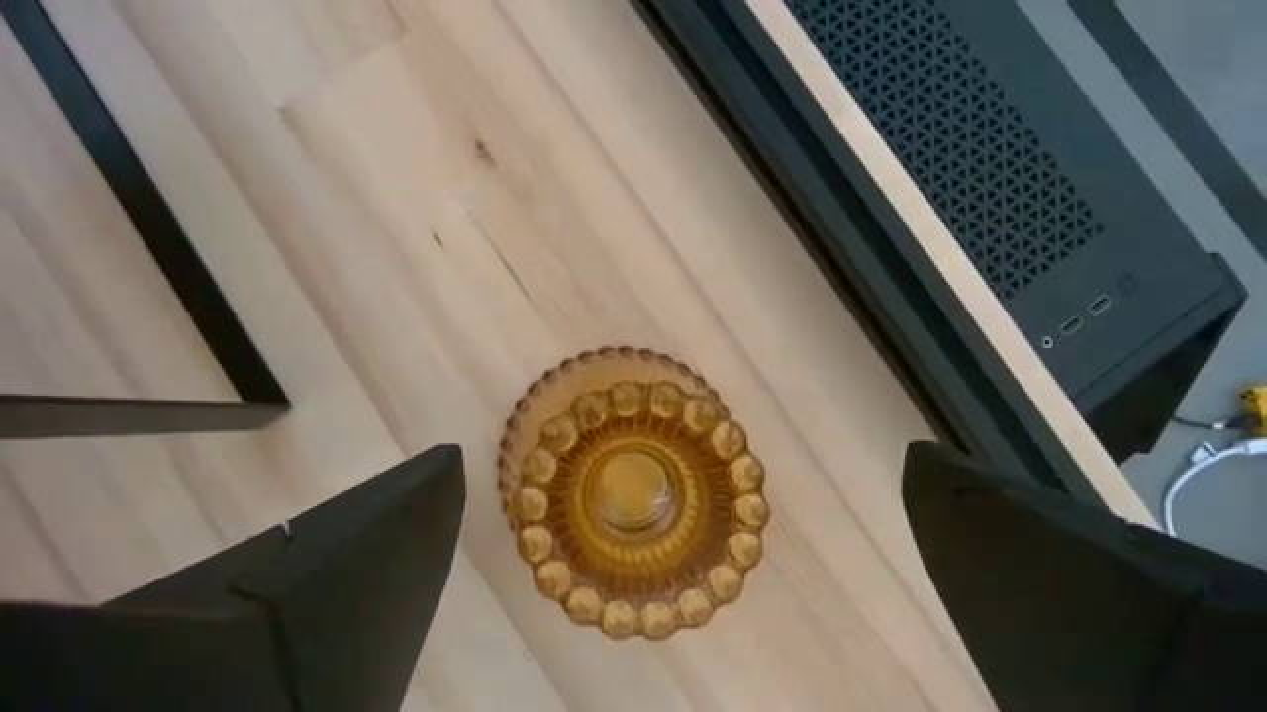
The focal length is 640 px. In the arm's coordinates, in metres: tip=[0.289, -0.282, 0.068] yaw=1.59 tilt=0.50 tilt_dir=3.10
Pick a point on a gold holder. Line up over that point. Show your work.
Gold holder: pixel (636, 572)
Spot straight below the gripper: (669, 463)
Offset right in the image ≈ -0.007 m
Offset up in the image ≈ -0.024 m
Image right, in the arm's axes = (cos(yaw), sin(yaw)) = (cos(1.59), sin(1.59)) = (-0.019, 1.000)
Image up, in the arm's axes = (-sin(yaw), cos(yaw)) = (-1.000, -0.019)
Move = offset right * image right + offset up * image up = -0.007 * (-0.019, 1.000) + (-0.024) * (-1.000, -0.019) = (0.024, -0.007) m
New position = tip + move = (0.289, -0.282) + (0.024, -0.007) = (0.313, -0.289) m
Length of the move = sqrt(0.024^2 + (-0.007)^2) = 0.025 m
Lined up to begin with (within 0.02 m)? 0.025 >= 0.02, so no
